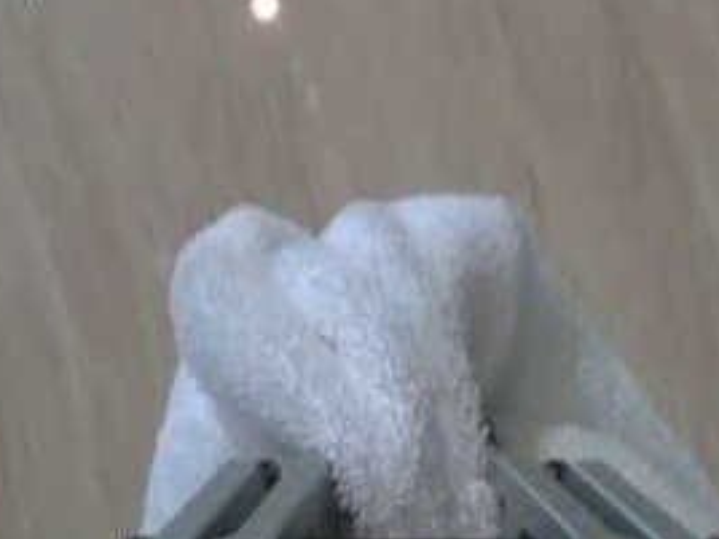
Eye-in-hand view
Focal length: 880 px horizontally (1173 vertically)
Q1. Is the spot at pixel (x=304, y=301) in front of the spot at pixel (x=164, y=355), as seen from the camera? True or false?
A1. true

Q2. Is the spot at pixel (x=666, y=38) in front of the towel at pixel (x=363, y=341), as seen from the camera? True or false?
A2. false

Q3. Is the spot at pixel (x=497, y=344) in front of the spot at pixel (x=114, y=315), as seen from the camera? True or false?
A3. true

